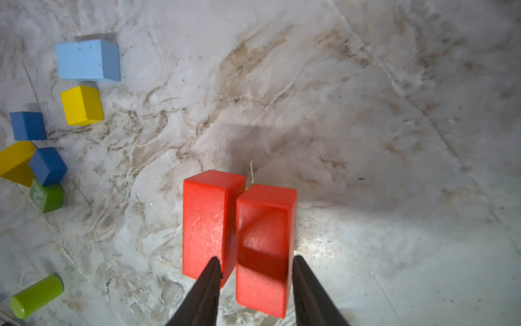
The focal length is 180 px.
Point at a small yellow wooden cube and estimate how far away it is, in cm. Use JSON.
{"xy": [80, 99], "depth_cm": 16.8}
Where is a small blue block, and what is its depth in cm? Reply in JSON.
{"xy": [87, 60], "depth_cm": 15.9}
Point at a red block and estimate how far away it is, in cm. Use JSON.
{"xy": [212, 189], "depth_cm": 10.0}
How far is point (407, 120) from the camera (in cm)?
10.5
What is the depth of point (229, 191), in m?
0.100
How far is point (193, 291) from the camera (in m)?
0.070
